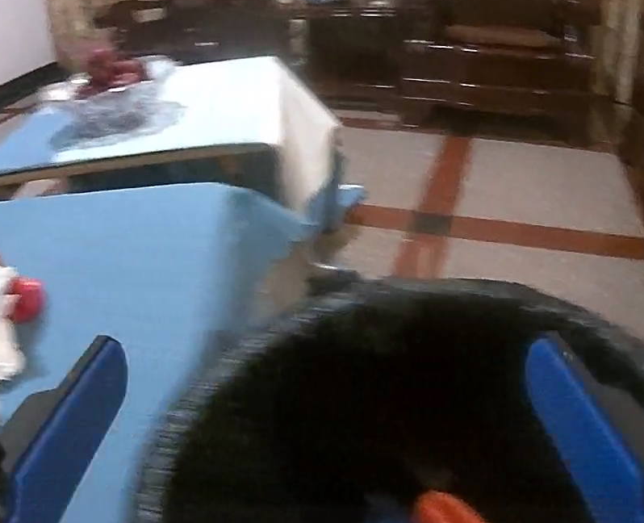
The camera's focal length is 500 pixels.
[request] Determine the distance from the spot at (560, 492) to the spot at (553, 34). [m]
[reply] 2.173
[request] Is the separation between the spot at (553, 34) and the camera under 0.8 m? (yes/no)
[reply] No.
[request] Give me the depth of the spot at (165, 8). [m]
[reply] 2.605
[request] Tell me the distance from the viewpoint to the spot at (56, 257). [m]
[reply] 0.489
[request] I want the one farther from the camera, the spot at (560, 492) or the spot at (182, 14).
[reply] spot at (182, 14)
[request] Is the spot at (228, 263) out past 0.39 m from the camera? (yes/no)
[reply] Yes.
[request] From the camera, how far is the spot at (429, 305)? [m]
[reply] 0.355
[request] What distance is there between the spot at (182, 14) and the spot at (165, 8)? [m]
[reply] 0.193
